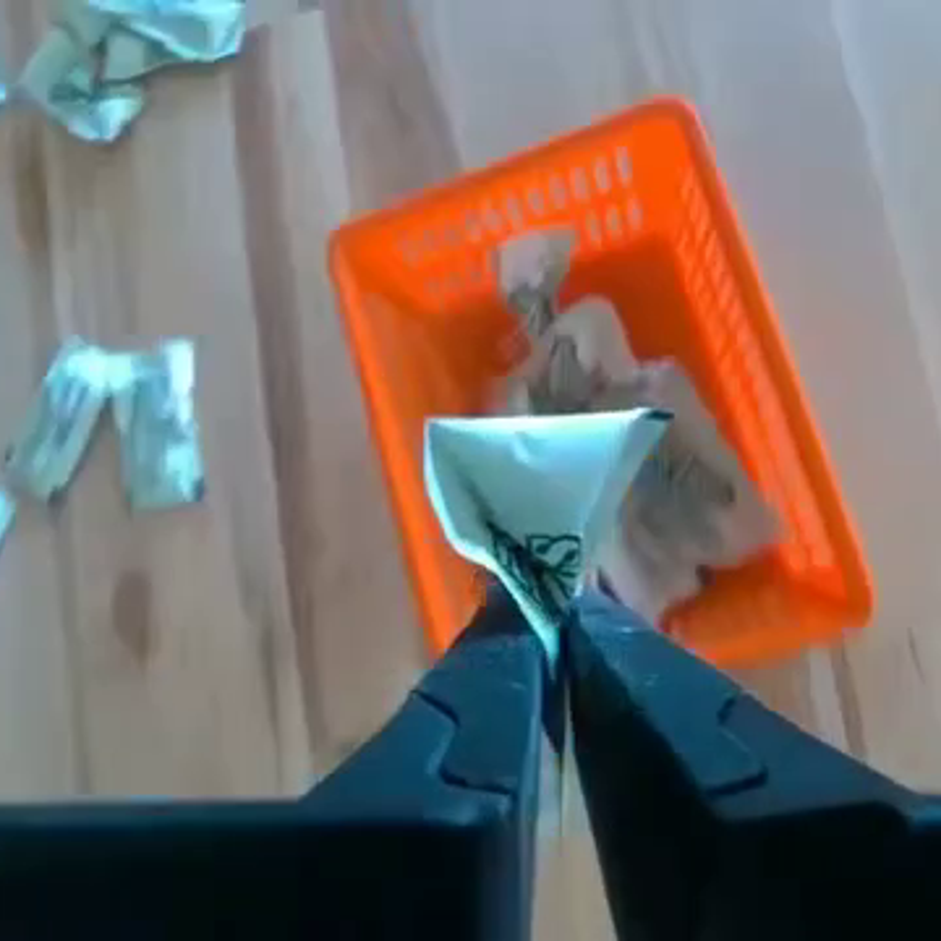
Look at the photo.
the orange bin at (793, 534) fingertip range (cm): 15.9
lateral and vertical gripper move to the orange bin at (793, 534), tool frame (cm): right by 8.1, down by 4.7
